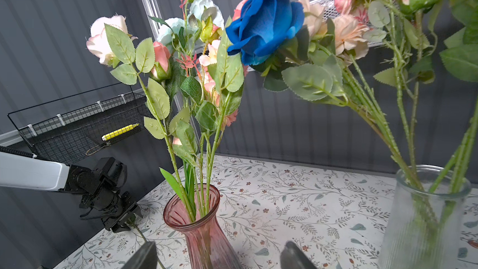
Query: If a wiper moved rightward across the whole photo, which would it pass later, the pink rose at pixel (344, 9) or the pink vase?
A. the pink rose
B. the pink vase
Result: A
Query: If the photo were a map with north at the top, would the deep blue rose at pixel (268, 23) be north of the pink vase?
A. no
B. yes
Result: B
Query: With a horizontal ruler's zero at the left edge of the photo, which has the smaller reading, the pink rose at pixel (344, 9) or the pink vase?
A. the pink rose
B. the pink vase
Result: B
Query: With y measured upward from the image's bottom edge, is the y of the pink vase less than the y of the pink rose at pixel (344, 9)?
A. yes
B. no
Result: A
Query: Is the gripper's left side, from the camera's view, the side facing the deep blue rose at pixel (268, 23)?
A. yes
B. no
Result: B
